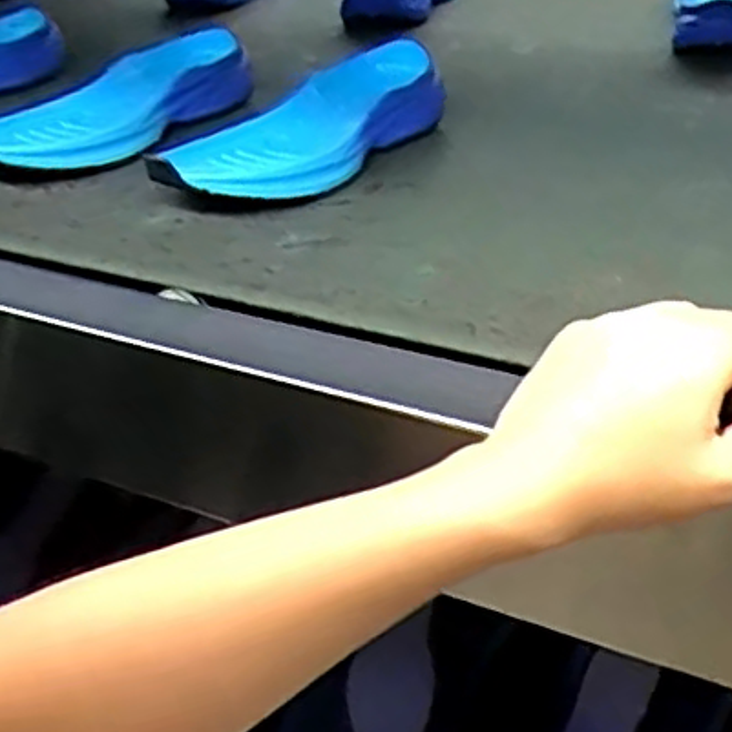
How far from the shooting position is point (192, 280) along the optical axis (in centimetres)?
50.4

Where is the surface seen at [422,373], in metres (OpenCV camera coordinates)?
(0.023, 0.003, 0.417)

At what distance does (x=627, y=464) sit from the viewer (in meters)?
0.331

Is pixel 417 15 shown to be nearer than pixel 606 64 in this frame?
No

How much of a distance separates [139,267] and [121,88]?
20.0cm

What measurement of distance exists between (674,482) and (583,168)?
0.307 m

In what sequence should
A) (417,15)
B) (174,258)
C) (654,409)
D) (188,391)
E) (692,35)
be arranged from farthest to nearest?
(417,15) > (692,35) > (174,258) > (188,391) > (654,409)

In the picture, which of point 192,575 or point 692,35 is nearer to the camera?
point 192,575

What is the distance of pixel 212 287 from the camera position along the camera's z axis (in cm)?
49.9

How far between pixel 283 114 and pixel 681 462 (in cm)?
36.3

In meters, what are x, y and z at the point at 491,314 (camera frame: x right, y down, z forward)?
(0.057, -0.023, 0.464)

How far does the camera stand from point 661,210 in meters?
0.541

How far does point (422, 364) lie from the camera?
42.6 cm

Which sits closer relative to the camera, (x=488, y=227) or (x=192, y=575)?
(x=192, y=575)

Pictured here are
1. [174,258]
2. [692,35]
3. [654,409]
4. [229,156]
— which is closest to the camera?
[654,409]

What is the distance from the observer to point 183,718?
31.8cm

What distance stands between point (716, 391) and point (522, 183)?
0.936 ft

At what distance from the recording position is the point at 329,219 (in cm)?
55.0

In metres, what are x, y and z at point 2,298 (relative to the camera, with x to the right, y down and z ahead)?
(-0.174, -0.032, 0.493)

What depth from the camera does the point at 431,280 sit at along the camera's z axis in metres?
0.485

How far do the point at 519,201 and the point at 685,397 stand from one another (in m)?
0.272

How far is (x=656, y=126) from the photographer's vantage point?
25.04 inches

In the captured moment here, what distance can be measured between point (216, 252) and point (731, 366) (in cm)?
27.4
